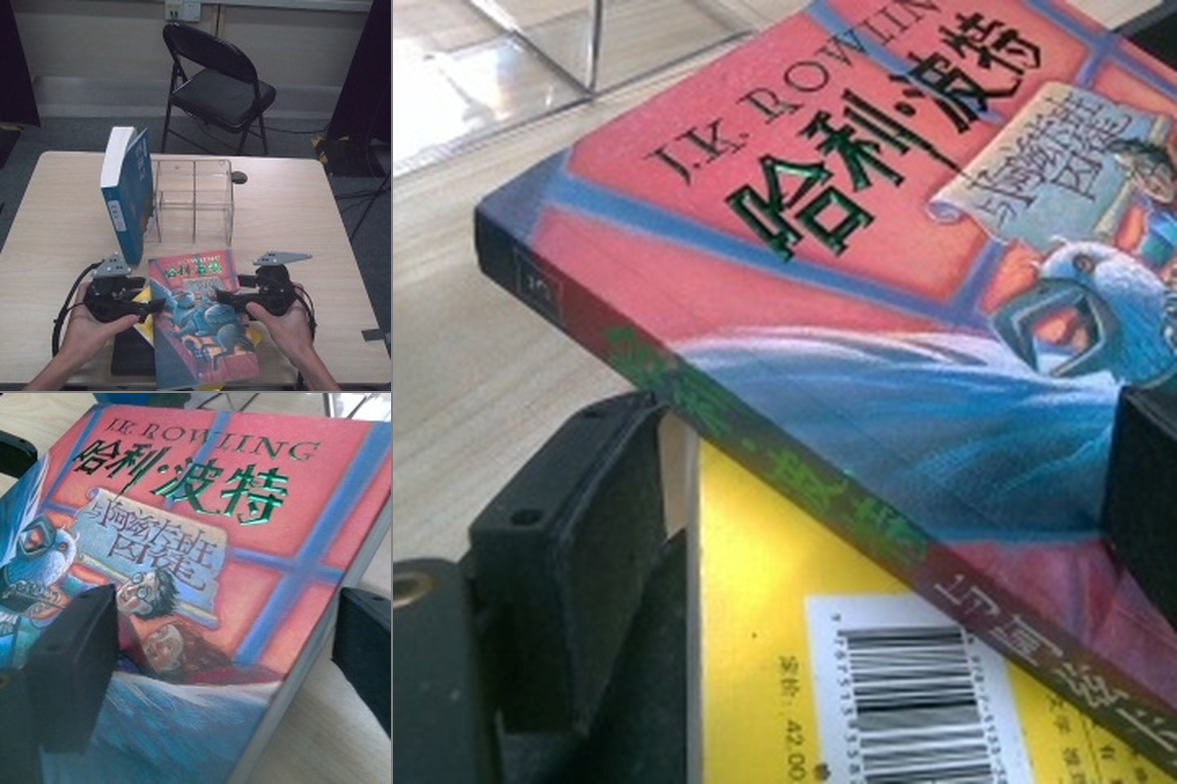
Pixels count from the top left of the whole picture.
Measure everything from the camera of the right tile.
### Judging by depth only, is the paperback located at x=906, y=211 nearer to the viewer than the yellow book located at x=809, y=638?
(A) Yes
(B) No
(B)

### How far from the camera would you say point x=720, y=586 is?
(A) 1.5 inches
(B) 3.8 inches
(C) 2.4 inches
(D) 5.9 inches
(B)

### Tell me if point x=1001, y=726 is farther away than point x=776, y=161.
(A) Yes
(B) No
(B)

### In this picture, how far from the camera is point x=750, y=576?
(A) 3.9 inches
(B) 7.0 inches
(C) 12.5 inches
(A)

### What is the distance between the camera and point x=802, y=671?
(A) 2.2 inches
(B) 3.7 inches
(B)

